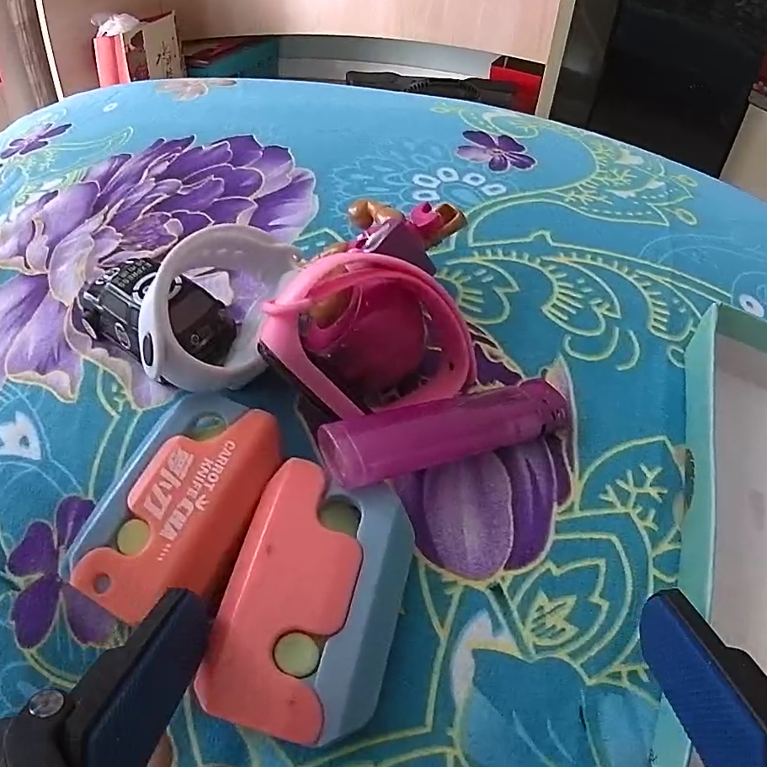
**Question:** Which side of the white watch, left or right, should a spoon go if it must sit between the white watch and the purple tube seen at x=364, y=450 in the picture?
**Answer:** right

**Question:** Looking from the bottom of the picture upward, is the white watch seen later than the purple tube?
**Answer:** yes

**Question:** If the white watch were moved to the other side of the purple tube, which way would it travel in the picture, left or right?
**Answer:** right

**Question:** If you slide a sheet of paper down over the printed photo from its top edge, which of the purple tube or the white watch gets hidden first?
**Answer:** the white watch

